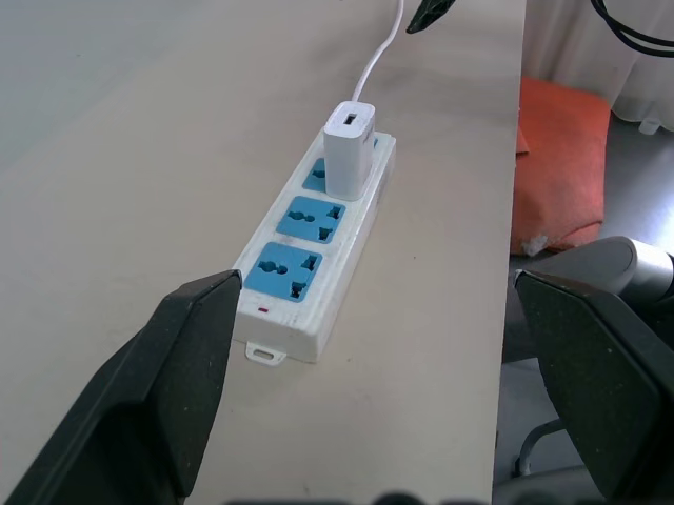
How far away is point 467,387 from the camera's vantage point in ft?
0.706

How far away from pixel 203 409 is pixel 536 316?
74 millimetres

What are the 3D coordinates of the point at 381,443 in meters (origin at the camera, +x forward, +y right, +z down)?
(0.200, 0.022, 0.092)

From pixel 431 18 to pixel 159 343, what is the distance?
1.188ft

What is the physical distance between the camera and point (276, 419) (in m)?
0.207

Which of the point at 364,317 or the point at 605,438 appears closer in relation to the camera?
the point at 605,438

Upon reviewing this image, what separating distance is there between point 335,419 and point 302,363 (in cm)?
3.5

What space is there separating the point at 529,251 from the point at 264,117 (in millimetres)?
913

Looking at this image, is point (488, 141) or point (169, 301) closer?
point (169, 301)

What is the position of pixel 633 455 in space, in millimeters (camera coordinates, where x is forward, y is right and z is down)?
(64, 47, 32)

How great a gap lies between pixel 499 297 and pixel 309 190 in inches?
5.15

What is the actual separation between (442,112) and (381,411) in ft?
0.914

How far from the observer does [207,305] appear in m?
0.082

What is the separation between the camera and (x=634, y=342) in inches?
2.61

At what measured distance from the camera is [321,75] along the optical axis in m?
0.430

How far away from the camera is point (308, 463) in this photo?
19.3 centimetres

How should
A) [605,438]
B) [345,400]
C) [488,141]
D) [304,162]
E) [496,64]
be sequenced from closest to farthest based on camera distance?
1. [605,438]
2. [345,400]
3. [304,162]
4. [488,141]
5. [496,64]

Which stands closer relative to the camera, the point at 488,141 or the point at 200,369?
the point at 200,369

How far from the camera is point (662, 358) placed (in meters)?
0.063

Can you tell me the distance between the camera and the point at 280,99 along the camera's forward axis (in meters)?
0.402

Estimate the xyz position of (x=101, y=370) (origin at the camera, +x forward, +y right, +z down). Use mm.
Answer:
(63, -36, 18)

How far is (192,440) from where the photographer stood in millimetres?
72

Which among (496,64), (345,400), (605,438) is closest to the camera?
(605,438)
